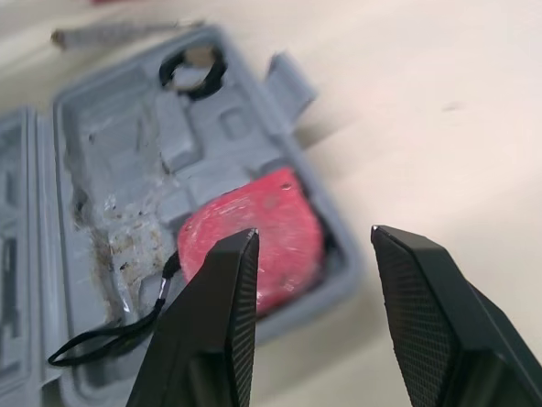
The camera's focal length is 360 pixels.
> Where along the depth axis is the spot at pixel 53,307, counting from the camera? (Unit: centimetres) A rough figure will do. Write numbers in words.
seventeen centimetres
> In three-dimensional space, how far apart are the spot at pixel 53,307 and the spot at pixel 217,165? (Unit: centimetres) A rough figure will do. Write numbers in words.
eleven centimetres
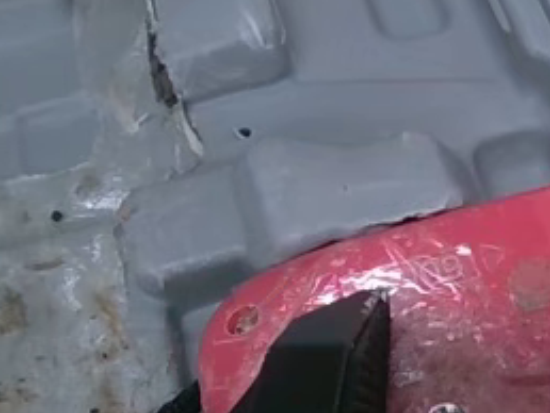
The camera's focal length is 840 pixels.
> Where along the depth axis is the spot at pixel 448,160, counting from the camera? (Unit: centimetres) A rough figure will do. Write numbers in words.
twelve centimetres
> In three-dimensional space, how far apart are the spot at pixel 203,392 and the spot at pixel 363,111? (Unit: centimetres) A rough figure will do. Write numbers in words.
six centimetres
